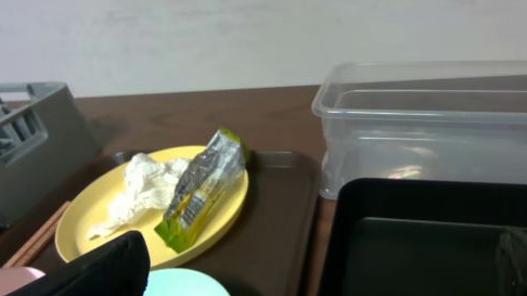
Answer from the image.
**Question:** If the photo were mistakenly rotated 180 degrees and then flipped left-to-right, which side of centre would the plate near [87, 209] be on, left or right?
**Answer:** left

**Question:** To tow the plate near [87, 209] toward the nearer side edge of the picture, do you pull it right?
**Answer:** no

